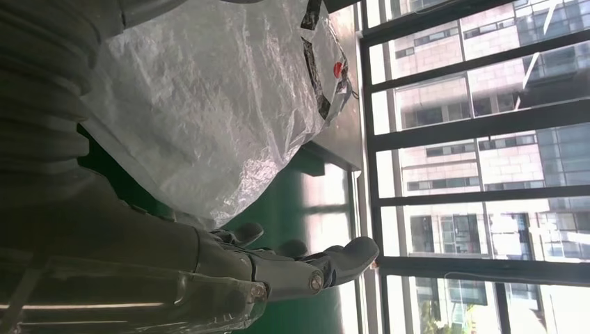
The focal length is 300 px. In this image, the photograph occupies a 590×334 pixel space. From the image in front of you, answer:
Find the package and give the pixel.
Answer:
[209, 118]

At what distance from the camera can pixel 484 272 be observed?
1984mm

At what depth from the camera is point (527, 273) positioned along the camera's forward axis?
1.919m

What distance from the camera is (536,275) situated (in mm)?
1900
